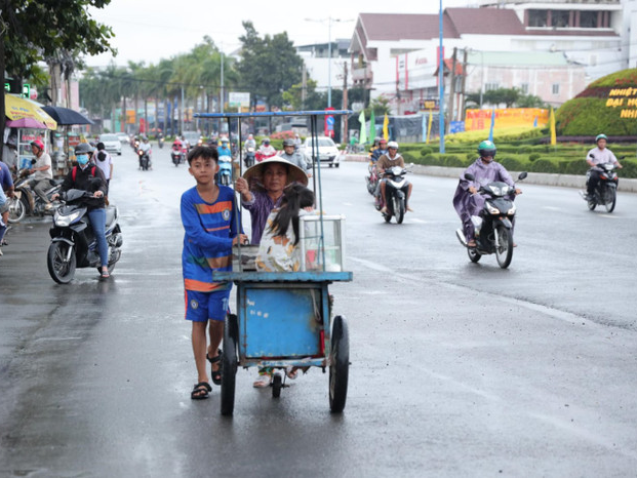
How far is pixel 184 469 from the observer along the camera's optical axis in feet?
16.5

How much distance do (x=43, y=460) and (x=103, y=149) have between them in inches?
776

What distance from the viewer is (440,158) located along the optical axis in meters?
47.8

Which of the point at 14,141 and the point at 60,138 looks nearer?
the point at 14,141

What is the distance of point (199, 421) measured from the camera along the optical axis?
19.6 ft

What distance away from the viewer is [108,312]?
33.2ft

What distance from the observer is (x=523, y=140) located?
6144cm

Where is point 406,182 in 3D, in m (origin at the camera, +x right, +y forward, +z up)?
(1.73, 21.10, 1.12)

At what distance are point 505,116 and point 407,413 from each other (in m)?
65.4

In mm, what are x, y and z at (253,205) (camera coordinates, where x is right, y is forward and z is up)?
(-414, 6885, 213)

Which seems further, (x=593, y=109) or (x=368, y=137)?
(x=368, y=137)

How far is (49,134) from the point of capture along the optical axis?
41.2 metres

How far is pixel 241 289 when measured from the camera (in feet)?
20.0

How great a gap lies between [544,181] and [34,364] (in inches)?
1216

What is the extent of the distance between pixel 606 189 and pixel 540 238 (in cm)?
602

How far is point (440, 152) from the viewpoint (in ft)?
177

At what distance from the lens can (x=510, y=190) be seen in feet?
45.5

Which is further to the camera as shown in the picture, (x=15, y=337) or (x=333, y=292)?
(x=333, y=292)

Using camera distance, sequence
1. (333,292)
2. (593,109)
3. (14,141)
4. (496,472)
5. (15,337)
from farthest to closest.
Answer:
(593,109)
(14,141)
(333,292)
(15,337)
(496,472)

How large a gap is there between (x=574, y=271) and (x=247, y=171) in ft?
23.9

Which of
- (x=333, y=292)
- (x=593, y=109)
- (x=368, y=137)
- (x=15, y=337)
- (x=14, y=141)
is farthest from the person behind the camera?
(x=368, y=137)

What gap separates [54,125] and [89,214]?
1573 cm

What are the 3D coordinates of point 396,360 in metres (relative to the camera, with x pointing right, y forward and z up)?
(0.56, 7.71, -0.87)
